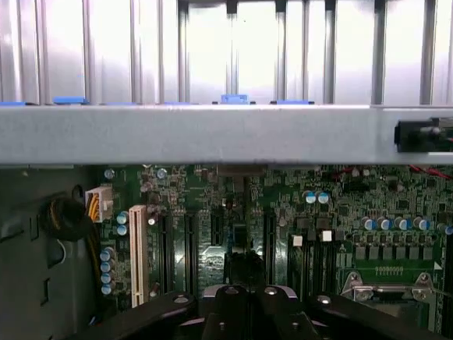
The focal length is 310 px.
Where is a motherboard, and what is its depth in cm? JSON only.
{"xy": [361, 232], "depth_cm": 23.9}
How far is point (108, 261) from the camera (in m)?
0.24
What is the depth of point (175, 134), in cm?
8.7
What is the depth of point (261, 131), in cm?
8.7
